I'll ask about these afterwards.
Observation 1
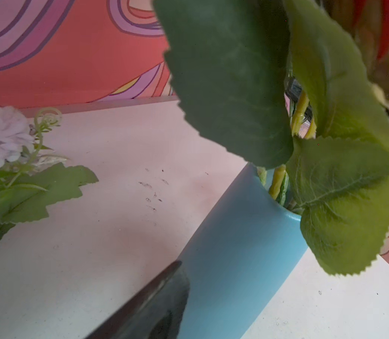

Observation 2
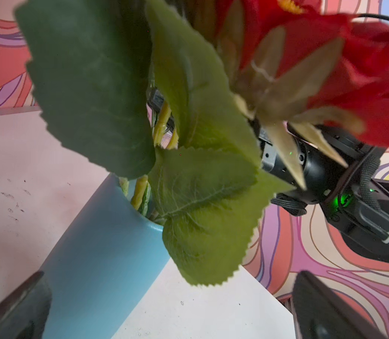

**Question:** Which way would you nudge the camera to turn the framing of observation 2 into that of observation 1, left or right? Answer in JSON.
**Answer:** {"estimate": "left"}

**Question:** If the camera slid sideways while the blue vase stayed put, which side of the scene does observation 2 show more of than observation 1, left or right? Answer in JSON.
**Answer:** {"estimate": "right"}

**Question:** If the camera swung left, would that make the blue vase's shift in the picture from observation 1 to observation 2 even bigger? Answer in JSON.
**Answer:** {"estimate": "no"}

